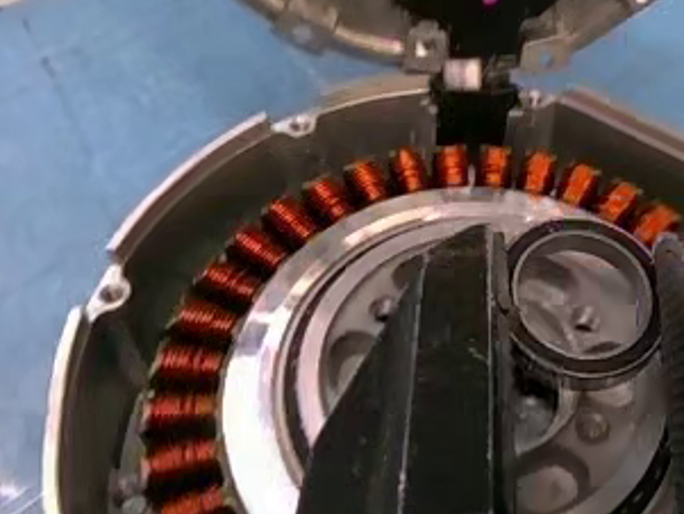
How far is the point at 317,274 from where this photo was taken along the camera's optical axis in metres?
0.112

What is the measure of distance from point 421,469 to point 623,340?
0.144ft

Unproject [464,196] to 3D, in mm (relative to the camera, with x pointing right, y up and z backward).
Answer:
(16, 8, -117)

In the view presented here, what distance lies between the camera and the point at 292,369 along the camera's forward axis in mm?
107

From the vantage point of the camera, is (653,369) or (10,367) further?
(10,367)

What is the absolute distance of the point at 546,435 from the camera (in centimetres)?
9.7

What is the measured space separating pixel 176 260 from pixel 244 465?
0.030 metres

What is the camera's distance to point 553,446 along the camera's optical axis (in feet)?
0.317

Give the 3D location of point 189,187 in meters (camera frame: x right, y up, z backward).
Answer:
(-0.019, 0.009, -0.118)

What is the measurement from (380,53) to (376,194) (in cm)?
2.1

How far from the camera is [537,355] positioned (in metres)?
0.097

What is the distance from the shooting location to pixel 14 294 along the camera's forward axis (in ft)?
0.474

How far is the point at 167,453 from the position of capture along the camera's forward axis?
105 millimetres

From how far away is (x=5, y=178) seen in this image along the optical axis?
0.160m

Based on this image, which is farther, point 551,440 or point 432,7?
point 432,7

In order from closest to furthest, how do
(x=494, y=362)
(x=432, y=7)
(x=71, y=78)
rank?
(x=494, y=362) < (x=432, y=7) < (x=71, y=78)

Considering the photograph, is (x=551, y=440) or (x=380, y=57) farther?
(x=380, y=57)

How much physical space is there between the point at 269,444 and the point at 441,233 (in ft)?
0.106

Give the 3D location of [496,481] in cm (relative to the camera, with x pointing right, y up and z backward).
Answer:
(1.1, -1.6, -6.4)

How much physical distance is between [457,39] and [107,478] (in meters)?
0.070

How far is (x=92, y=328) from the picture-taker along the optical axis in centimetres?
10.8

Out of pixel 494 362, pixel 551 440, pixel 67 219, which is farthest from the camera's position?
pixel 67 219
